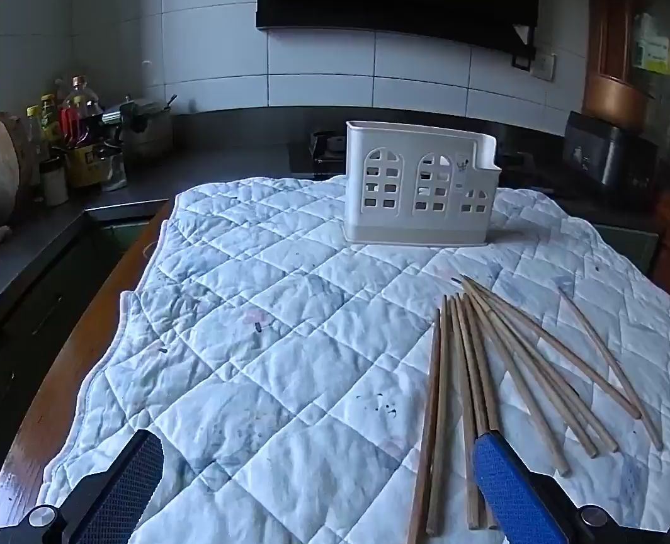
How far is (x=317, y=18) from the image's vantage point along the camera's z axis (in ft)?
3.17

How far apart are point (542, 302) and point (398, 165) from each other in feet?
0.73

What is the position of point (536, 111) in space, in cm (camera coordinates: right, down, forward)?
(74.9, -62.3, 122.5)

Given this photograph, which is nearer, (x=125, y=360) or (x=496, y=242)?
(x=125, y=360)

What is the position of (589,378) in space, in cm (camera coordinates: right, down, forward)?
(22.5, 8.5, 27.9)

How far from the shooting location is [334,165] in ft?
2.92

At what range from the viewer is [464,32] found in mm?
1017

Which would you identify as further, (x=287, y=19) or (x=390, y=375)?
(x=287, y=19)

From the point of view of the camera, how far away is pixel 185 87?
1.07m

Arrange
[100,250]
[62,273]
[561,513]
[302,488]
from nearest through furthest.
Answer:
[561,513] < [302,488] < [62,273] < [100,250]

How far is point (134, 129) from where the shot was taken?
86.1 cm

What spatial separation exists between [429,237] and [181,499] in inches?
15.87

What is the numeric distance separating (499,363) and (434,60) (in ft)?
3.78

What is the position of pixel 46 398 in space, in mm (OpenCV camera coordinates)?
(-240, 97, 244)

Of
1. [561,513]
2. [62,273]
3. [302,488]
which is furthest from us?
[62,273]

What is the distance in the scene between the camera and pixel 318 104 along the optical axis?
1.16m

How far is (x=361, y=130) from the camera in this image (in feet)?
1.35

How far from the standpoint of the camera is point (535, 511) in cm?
6.5

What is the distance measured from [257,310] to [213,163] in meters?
0.72

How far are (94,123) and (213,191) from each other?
0.43m

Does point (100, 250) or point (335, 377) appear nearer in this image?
point (335, 377)

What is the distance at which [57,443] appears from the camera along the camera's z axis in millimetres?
208

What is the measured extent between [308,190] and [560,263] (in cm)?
41.8
